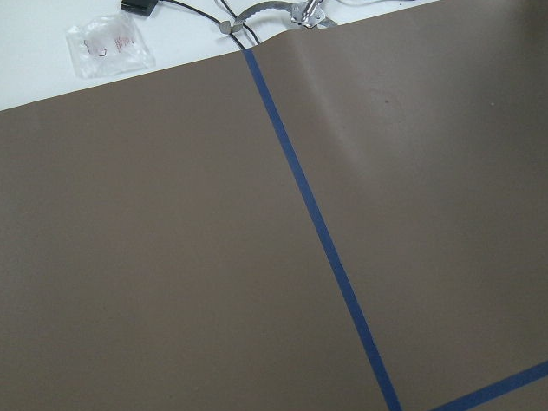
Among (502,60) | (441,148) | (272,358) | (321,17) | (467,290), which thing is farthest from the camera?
(321,17)

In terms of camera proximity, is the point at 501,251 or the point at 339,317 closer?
the point at 339,317

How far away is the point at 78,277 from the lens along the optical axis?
355 mm

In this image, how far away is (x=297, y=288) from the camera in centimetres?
35.5

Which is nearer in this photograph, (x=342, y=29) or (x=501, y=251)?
(x=501, y=251)

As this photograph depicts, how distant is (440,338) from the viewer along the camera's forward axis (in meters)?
0.341

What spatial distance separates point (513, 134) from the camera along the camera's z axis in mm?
421

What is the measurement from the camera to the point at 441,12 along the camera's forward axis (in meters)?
0.485

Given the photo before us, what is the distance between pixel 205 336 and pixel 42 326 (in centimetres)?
13.8

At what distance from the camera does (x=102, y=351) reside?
0.332 meters

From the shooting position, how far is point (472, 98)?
1.435 feet

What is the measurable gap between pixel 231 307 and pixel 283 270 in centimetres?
5.6

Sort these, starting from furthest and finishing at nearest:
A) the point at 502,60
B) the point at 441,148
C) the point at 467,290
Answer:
the point at 502,60 → the point at 441,148 → the point at 467,290

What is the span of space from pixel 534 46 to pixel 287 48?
0.289 meters

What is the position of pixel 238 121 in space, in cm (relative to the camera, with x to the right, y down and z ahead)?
(-3.7, -8.7, 42.0)

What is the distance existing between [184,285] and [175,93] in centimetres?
20.8

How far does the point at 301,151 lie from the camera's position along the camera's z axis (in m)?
0.408

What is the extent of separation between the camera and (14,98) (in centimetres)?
54.1

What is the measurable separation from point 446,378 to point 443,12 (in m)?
0.411

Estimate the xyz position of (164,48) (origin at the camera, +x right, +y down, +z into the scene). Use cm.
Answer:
(-15.9, -22.9, 58.5)

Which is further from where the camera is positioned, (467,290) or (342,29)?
(342,29)

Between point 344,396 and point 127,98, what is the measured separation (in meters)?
0.358

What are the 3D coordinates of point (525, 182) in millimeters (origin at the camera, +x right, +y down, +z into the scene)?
(251, -23, 400)
